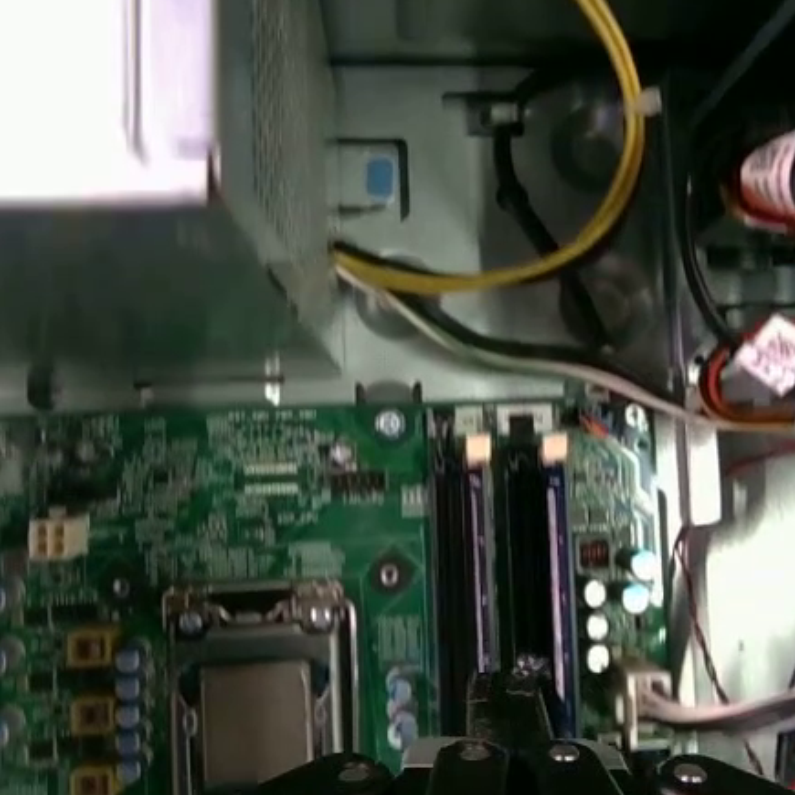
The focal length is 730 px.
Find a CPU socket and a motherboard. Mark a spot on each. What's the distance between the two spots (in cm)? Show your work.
CPU socket: at (262, 651), depth ≈ 20.0 cm
Motherboard: at (143, 611), depth ≈ 20.3 cm
Offset across the image ≈ 3.6 cm
Depth offset = 20.3 - 20.0 = 0.3 cm
Straight-line distance = √(offset across the image² + depth offset²) = √(3.6² + 0.3²) = 3.6 cm
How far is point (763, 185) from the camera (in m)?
0.166
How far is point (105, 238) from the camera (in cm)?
8.1
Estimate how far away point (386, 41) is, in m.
0.217
